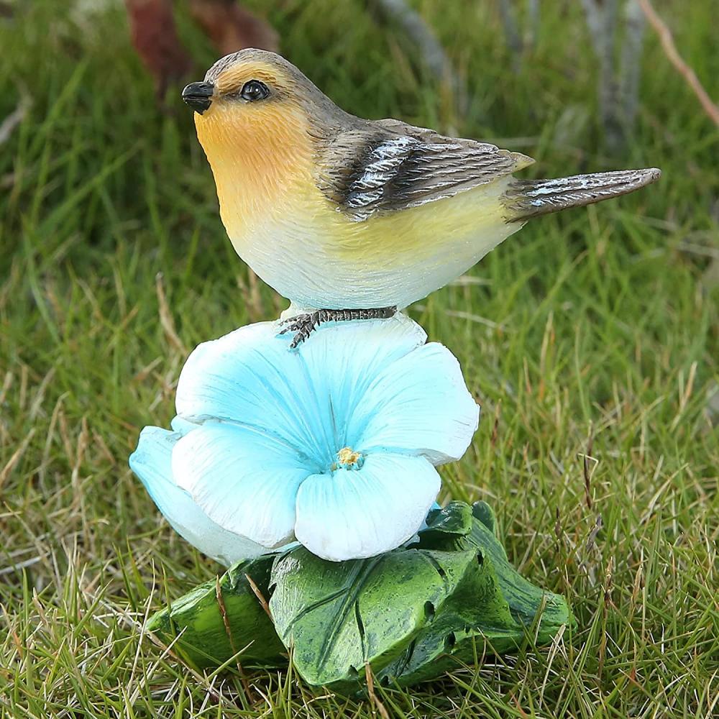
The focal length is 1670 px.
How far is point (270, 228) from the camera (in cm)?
43.9
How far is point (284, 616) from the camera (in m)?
0.441
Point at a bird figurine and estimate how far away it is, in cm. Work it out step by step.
Location: (358, 192)
Edge pixels: (207, 156), (653, 181)
Size in pixels = √((653 − 207)² + (181 − 156)²) = 447 px
Physical size ≈ 11.8 cm
Depth = focal length × physical size / size in pixels = 1670 × 11.8 / 447 = 44.1 cm
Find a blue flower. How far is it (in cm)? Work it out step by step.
Location: (308, 438)
Edge pixels: (142, 479), (472, 401)
Size in pixels = √((472 − 142)² + (479 − 401)²) = 339 px
Physical size ≈ 9.1 cm
Depth = focal length × physical size / size in pixels = 1670 × 9.1 / 339 = 44.8 cm
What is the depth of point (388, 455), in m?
0.438
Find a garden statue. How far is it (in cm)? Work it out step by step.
Location: (341, 395)
Edge pixels: (337, 688), (346, 114)
Size in pixels = √((346 − 337)² + (688 − 114)²) = 574 px
Physical size ≈ 15.3 cm
Depth = focal length × physical size / size in pixels = 1670 × 15.3 / 574 = 44.5 cm
